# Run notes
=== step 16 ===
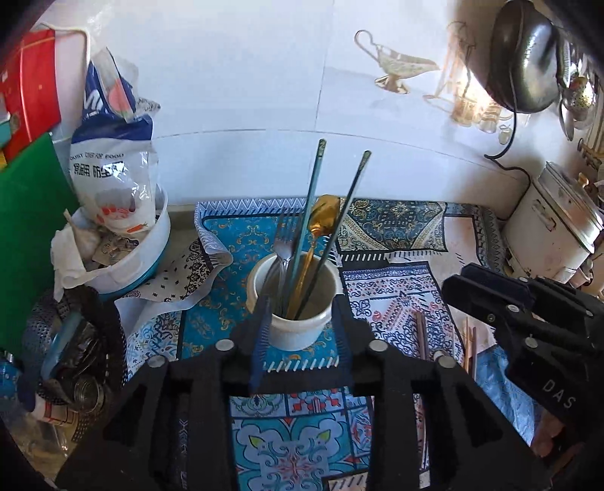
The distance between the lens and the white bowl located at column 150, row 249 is 240 mm.
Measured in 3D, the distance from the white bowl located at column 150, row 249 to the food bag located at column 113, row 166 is 111 mm.
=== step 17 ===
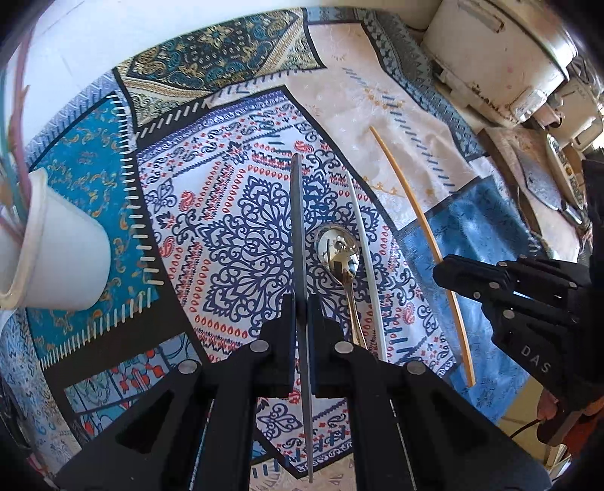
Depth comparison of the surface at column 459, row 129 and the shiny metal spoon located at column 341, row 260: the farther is the surface at column 459, row 129.
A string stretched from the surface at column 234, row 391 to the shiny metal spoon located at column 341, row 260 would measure 123 mm.
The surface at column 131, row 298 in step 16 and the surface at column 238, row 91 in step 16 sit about 288 mm from each other.
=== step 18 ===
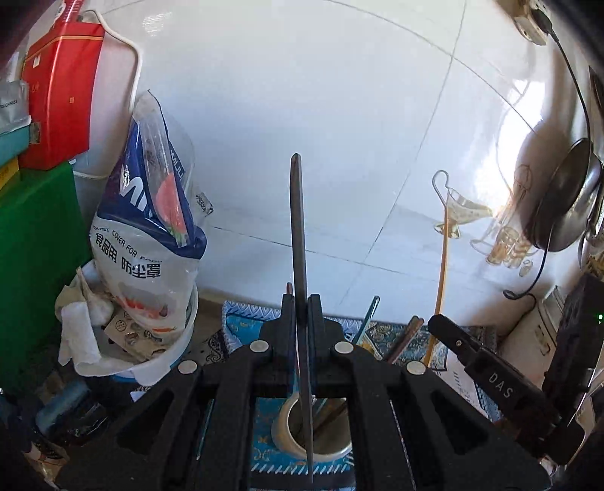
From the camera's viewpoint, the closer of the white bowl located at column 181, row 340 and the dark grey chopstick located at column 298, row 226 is the dark grey chopstick.
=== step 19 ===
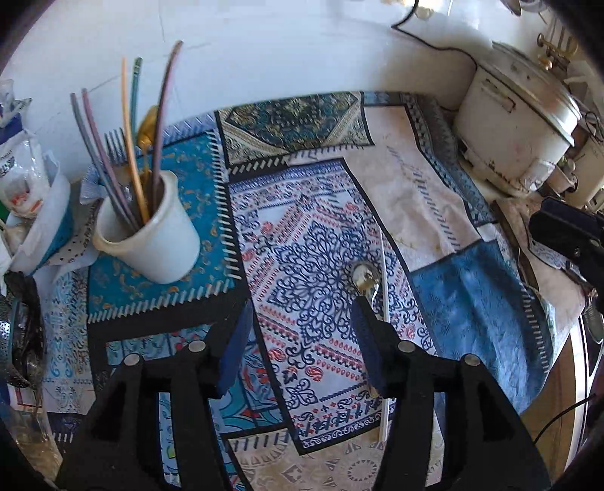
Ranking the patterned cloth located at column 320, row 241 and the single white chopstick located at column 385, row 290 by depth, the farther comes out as the patterned cloth.
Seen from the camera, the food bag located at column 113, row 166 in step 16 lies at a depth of 175 mm.
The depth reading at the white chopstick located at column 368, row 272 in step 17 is 162 mm.
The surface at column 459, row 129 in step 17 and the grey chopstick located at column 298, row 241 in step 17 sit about 296 mm from each other.
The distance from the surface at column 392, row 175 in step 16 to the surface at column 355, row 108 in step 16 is 139 mm.
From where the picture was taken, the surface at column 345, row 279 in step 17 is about 160 mm away.
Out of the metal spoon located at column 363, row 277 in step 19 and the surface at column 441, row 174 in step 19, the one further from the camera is the surface at column 441, row 174 in step 19.
